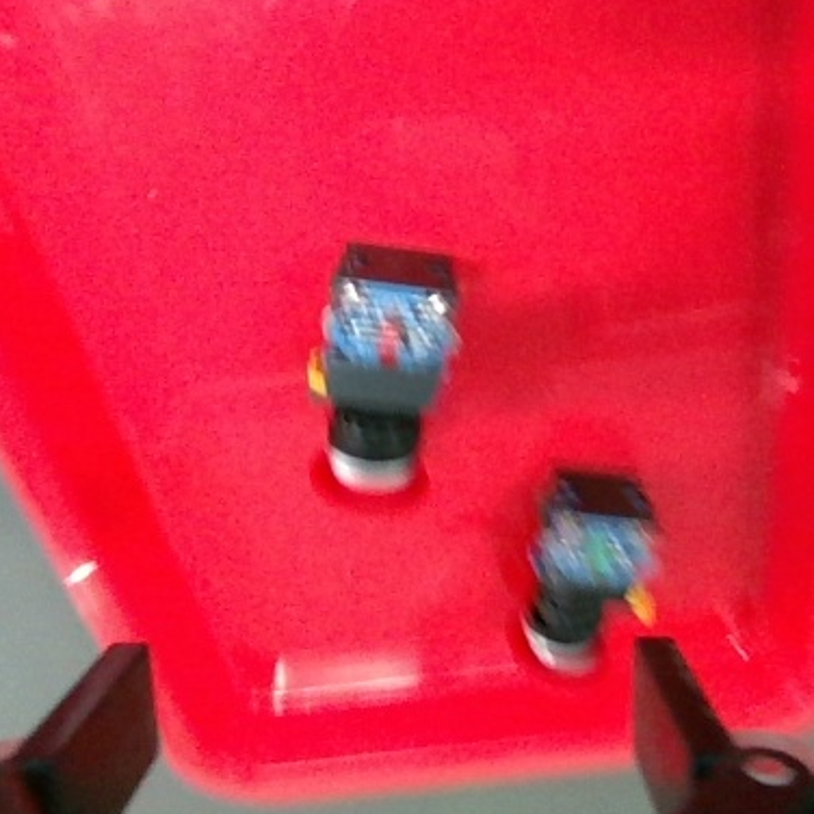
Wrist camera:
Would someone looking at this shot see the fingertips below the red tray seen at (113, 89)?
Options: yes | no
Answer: yes
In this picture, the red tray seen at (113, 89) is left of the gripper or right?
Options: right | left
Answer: left
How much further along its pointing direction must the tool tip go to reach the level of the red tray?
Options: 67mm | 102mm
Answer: 67mm
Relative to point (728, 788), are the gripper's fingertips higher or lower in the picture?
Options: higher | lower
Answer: higher
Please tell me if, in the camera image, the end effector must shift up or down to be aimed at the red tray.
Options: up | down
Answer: up
